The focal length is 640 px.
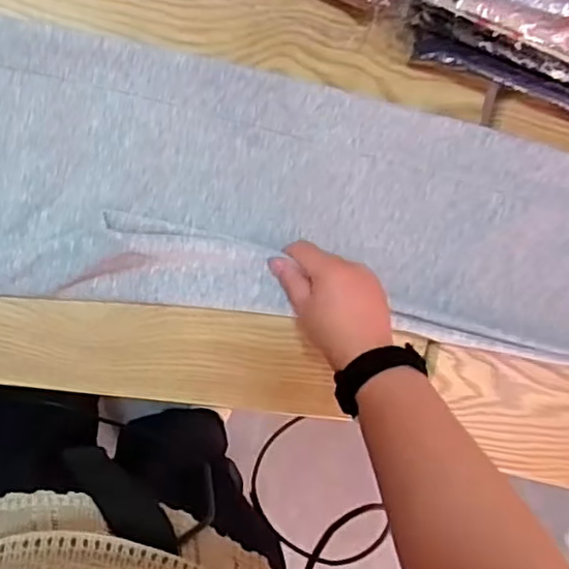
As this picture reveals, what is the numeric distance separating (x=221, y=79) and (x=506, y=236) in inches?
11.57

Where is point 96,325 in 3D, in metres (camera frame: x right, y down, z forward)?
(-0.164, 0.035, 0.531)

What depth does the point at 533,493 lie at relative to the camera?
170.0 cm

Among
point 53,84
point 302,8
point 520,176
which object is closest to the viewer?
point 53,84

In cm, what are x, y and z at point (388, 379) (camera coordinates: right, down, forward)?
(6.7, 6.5, 45.8)

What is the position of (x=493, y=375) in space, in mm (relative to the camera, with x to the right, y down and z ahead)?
(187, 83, 637)

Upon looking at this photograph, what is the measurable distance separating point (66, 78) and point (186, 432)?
32.31 inches

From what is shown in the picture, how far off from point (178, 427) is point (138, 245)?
76.7 centimetres

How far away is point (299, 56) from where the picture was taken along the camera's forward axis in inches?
22.18

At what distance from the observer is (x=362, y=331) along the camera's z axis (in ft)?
1.603

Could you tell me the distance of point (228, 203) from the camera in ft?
1.803

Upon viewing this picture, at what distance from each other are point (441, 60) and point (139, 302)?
0.333 meters

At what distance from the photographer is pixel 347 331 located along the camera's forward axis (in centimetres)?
48.8

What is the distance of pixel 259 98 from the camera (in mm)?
542

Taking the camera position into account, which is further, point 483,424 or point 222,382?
point 483,424

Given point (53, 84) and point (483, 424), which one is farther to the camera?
point (483, 424)

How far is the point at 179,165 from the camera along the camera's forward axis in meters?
0.535

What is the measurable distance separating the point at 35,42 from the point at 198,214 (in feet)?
0.626

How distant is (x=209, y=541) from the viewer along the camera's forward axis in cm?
42.4

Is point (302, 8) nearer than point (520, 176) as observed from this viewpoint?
Yes

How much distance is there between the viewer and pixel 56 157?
503mm

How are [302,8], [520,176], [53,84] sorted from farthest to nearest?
[520,176]
[302,8]
[53,84]

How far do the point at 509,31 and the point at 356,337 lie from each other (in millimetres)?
265
